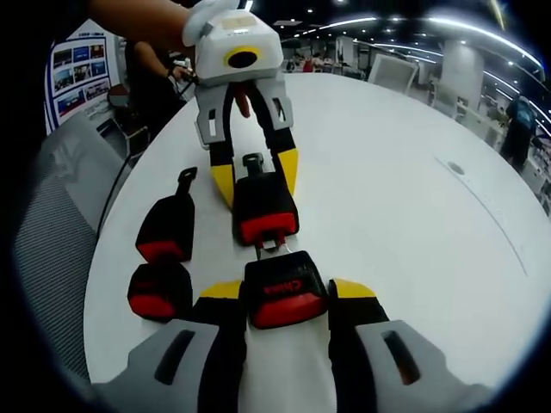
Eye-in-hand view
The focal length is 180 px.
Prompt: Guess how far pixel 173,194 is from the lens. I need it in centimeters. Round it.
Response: 22 centimeters

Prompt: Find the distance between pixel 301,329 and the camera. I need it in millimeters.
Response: 102 millimeters

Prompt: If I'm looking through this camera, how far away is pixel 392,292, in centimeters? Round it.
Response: 11 centimeters

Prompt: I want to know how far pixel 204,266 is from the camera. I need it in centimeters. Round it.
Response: 14 centimeters

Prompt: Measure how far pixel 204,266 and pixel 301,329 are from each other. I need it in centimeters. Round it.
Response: 10 centimeters

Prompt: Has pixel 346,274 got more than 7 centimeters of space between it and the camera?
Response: yes

